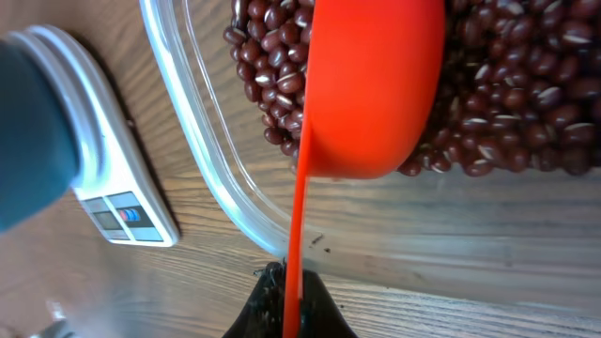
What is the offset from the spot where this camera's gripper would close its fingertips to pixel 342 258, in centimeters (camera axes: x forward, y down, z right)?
(8.7, 1.9, 2.7)

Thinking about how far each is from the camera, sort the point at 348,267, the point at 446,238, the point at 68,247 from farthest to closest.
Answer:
the point at 68,247
the point at 348,267
the point at 446,238

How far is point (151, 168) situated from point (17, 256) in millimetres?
907

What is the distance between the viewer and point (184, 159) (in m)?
0.240

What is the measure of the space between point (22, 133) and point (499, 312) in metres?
0.303

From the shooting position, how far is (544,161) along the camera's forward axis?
7.9cm

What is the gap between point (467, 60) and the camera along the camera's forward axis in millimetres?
90

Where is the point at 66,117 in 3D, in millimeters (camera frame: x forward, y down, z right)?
(235, -39, -180)

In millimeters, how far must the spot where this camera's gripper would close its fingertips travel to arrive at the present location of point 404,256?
84

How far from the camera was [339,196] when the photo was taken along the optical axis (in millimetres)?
167

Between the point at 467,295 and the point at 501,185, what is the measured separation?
2.33 inches

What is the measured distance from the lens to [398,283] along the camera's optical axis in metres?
0.164

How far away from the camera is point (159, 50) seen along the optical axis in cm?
9.0

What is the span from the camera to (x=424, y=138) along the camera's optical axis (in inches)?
3.99

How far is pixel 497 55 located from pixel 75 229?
593mm

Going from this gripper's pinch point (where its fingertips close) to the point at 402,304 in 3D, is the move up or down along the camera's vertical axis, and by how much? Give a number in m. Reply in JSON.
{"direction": "down", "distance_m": 0.041}

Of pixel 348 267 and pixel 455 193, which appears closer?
pixel 455 193

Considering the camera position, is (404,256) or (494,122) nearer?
(494,122)

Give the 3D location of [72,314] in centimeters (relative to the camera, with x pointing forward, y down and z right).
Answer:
(76.7, 37.3, -57.3)

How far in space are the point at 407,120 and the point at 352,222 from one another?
3.57 inches

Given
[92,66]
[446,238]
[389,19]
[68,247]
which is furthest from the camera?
[68,247]

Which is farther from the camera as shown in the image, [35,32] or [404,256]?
[35,32]

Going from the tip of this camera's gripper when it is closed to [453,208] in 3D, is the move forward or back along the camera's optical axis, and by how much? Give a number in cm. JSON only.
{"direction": "forward", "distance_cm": 3.9}

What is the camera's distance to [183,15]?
185 millimetres

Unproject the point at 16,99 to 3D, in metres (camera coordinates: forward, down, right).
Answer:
(0.206, -0.046, -0.192)

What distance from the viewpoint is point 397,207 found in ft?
0.490

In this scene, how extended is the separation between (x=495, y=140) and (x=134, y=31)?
237mm
